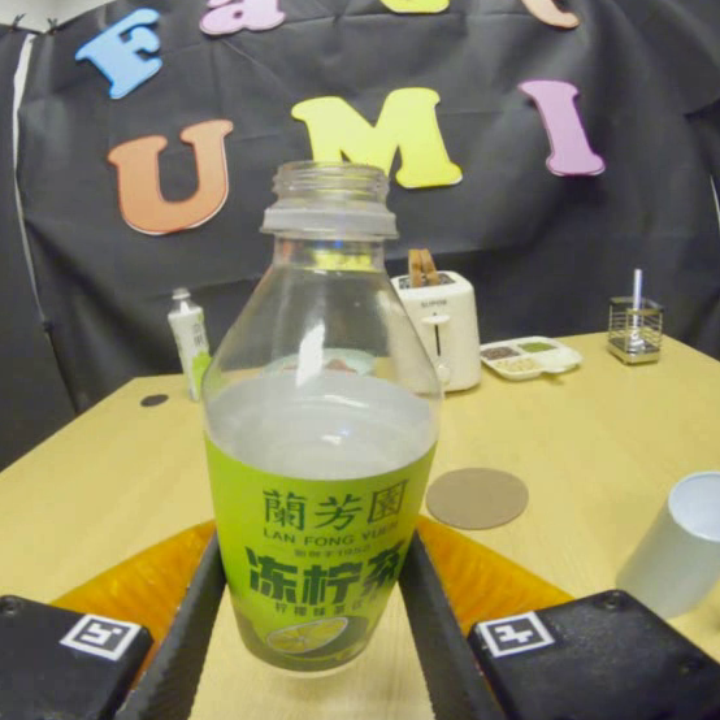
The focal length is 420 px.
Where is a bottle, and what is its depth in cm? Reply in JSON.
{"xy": [324, 390], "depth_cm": 8.2}
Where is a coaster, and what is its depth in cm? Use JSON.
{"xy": [475, 498], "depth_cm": 31.8}
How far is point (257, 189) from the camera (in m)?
0.806
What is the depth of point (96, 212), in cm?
81.7
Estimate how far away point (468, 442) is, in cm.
42.1
